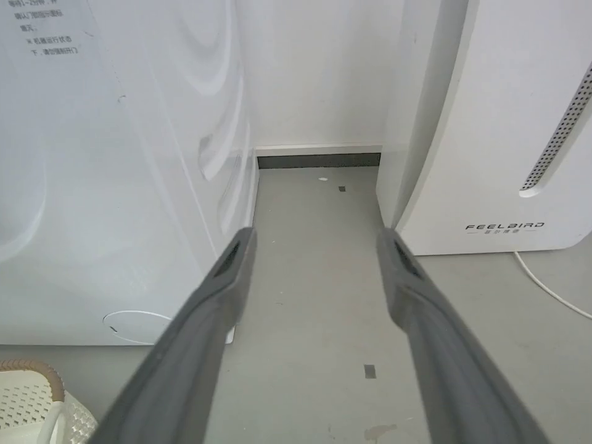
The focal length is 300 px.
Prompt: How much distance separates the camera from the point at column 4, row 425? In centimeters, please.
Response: 39.4 centimeters

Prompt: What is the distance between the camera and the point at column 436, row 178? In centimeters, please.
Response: 44.2 centimeters

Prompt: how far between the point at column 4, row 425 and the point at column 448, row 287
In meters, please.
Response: 0.709 meters

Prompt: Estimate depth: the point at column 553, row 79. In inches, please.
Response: 12.9 inches

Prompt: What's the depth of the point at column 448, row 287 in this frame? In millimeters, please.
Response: 557 millimeters

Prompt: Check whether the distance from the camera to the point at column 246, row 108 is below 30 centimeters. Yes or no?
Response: no

